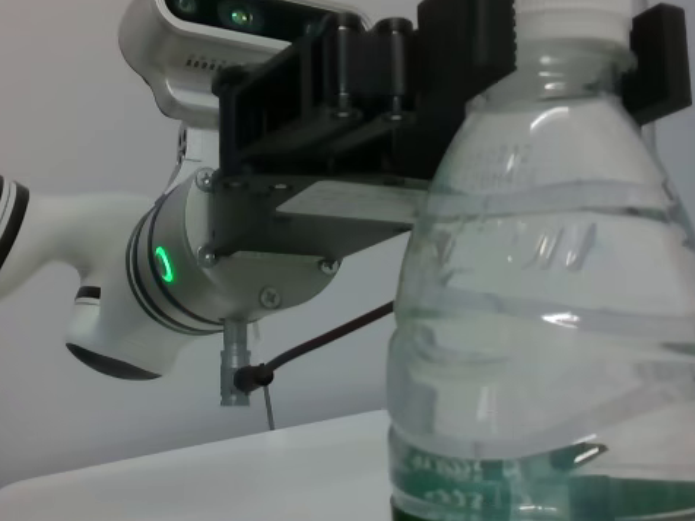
From where this photo was taken, how far away is point column 521, row 97? In inches, please. Round it. 5 in
Could you estimate how far point column 377, row 165 is from the camera? In inches, please. Round it. 6 in
Give me the range from the camera to point column 21, row 2. In inches, please. Round it. 26 in
Would you say point column 338, row 353 sits under 20 in away from the camera? True or false? False
checking depth order, point column 378, row 9 or point column 394, row 95 nearer the camera? Point column 394, row 95
From the camera, how far is point column 418, row 124? In inches, please. Round it. 5 in
